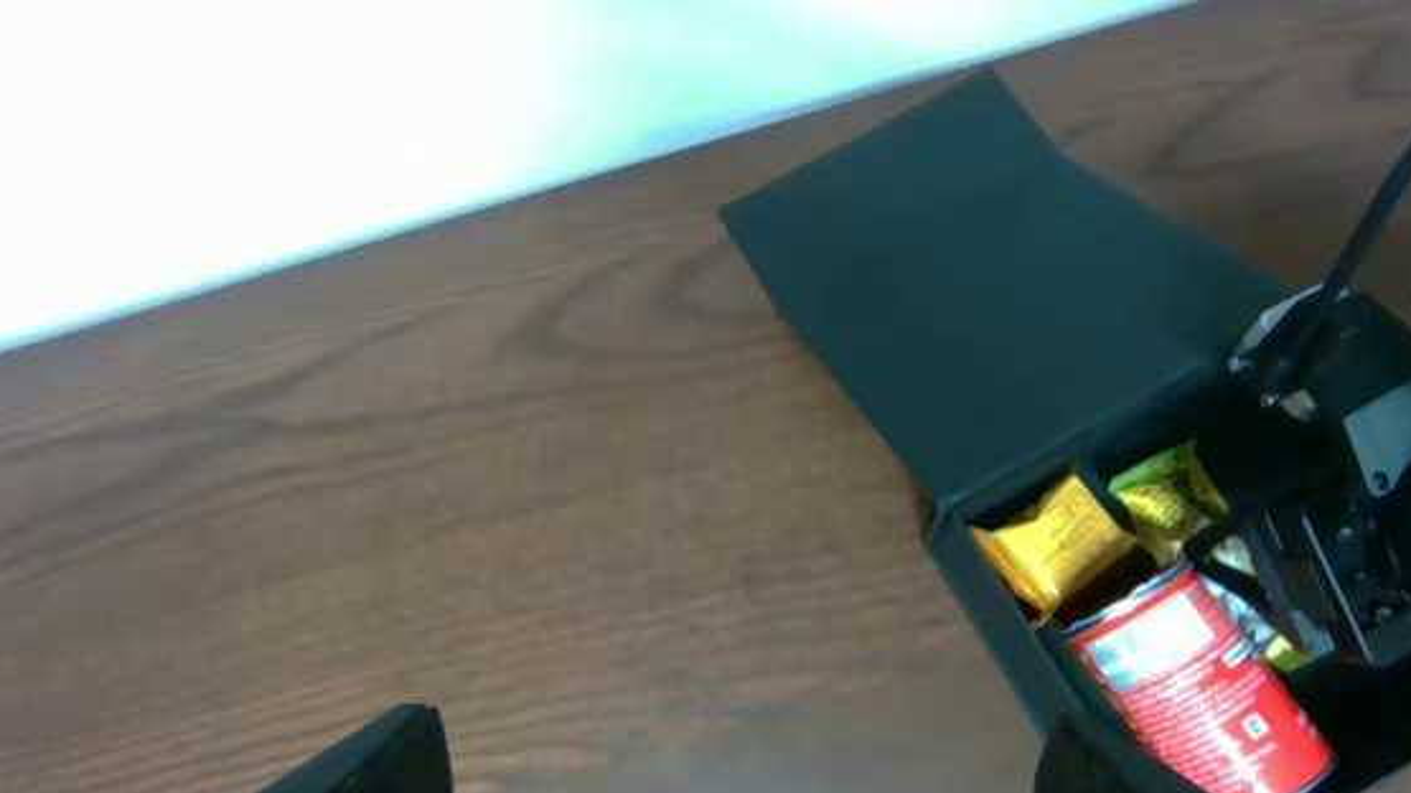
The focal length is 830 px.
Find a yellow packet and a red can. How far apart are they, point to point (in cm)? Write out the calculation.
Yellow packet: at (1066, 542), depth ≈ 41.4 cm
Red can: at (1213, 712), depth ≈ 35.1 cm
Difference across the image ≈ 7.7 cm
Depth difference = 41.4 − 35.1 = 6.3 cm
Total distance = √(difference across the image² + depth difference²) = √(7.7² + 6.3²) = 9.9 cm
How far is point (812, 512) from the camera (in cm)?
46.5
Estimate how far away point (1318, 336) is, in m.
0.30
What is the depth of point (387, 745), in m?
0.08
